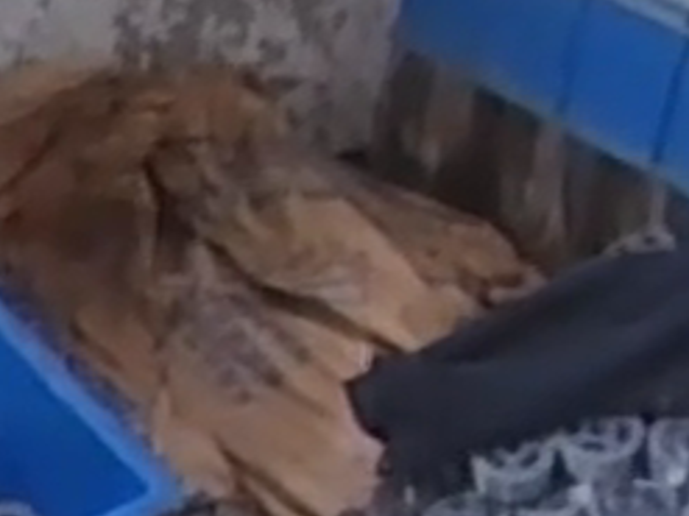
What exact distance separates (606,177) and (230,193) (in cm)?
32.9

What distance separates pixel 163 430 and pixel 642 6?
49.3 centimetres

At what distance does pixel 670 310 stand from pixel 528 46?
43.2cm

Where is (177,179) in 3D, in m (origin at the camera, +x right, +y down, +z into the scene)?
(-0.137, -0.064, 1.676)

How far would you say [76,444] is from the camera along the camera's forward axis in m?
1.15

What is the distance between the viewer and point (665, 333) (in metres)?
1.31

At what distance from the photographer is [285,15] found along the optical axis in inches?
70.99

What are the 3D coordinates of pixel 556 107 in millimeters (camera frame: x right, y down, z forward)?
(174, -125, 1733)

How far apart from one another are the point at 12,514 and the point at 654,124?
0.69 m

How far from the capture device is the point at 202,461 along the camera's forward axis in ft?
5.01

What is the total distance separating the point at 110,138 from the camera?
161.6 centimetres

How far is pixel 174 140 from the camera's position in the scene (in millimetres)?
1686

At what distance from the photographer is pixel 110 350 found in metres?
1.58

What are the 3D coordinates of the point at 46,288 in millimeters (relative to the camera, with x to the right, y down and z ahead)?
(-235, 24, 1602)

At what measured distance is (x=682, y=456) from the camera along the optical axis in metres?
1.25

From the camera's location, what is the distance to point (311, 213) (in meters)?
1.66

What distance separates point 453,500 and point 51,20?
0.55 m
